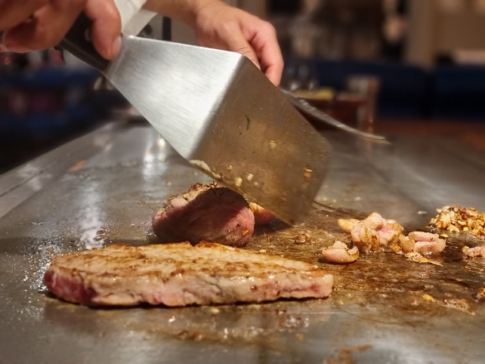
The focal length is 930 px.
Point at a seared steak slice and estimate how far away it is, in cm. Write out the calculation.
Position in the image: (181, 275)
Edges: (46, 275), (331, 277)
Apparent size = sqrt((331 - 46)**2 + (277 - 275)**2) = 285 px
Physical size ~ 17.0 cm
Depth = focal length * physical size / apparent size = 930 * 17.0 / 285 = 55.5 cm
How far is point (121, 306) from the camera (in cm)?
54.4
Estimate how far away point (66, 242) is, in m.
0.659
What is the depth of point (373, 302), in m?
0.561
